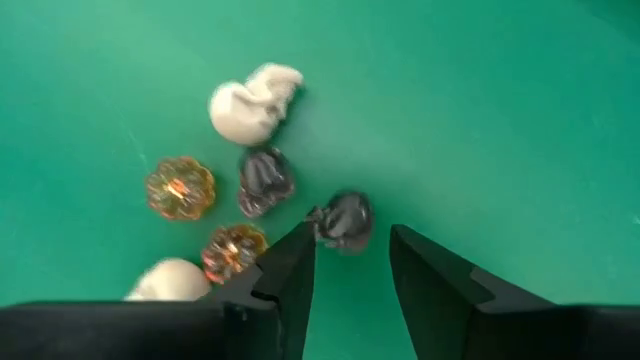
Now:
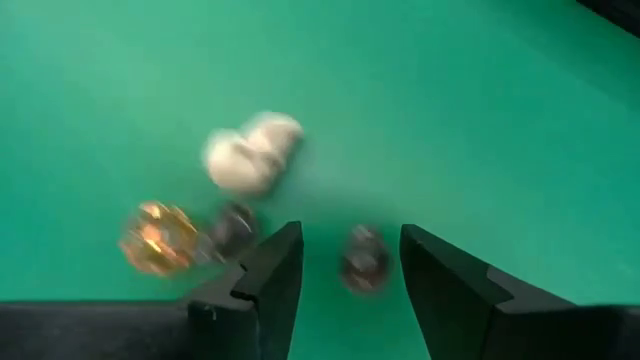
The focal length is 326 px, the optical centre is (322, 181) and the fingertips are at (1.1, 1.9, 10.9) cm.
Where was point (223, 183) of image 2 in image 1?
[229, 134]
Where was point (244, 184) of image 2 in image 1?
[248, 137]
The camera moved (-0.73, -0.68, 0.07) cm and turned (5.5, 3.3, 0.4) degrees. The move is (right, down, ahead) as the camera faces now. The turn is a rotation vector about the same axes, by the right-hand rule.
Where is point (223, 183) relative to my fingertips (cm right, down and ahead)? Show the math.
In image 1: (229, 134)
Lens distortion: small
Without the rotation = (229, 134) rotated by (-5.5, -3.3, -0.4) degrees = (209, 166)
Parallax in y = 166 - 183 = -17 px
Pixels from centre = 166 - 181 = -15 px
Depth = (focal length * move down - pixels from centre * move ahead) / parallax = (326 * (-0.68) - (-15) * 0.07) / (-17) = (-221.68 - (-1.05)) / (-17) = -220.63 / (-17) = 13.0 cm
Right of the camera = (x - centre x) * depth / focal length = (223 - 322) * 13.0 / 326 = -3.9 cm
Down from the camera = (y - centre y) * depth / focal length = (183 - 181) * 13.0 / 326 = 0.1 cm
From the fingertips = (right, down, depth) - fingertips = (-3.9, 0.1, 13.0) - (1.1, 1.9, 10.9) = (-5.0, -1.8, 2.1) cm
Between the fingers? no
